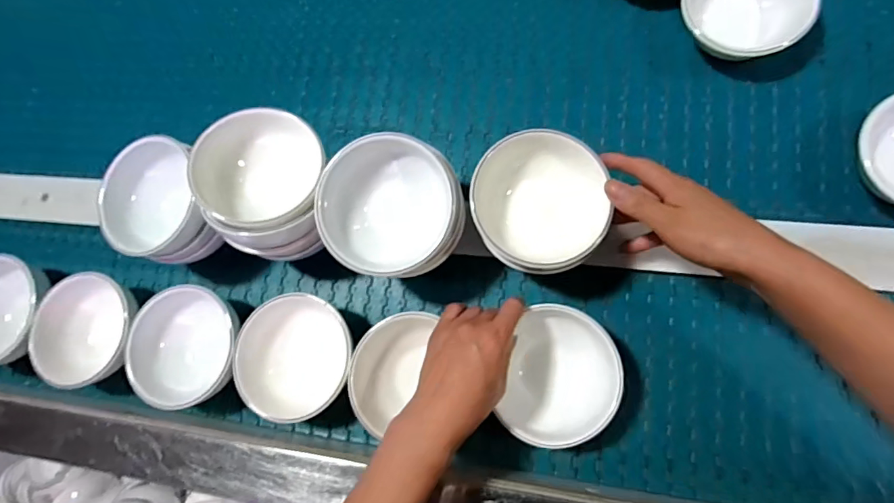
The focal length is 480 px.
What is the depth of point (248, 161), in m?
0.41
